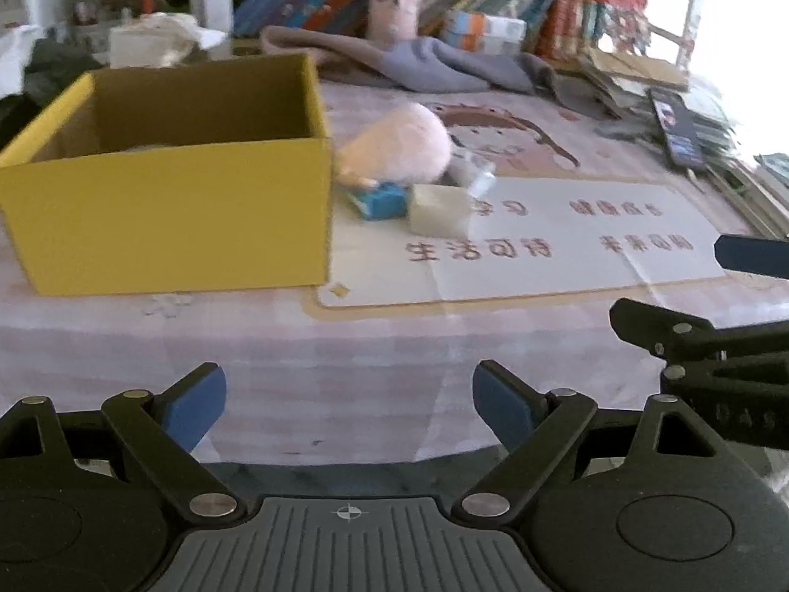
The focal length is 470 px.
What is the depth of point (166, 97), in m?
0.43
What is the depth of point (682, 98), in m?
0.60
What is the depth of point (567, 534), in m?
0.05
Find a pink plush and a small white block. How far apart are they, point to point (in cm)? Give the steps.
Pink plush: pixel (406, 148), depth ≈ 40.0 cm
Small white block: pixel (441, 212), depth ≈ 38.7 cm
Difference across the image ≈ 6.5 cm
Depth difference = 40.0 - 38.7 = 1.3 cm
Straight-line distance = sqrt(difference across the image^2 + depth difference^2) = sqrt(6.5^2 + 1.3^2) = 6.6 cm
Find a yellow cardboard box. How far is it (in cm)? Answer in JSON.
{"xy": [226, 207], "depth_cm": 28.6}
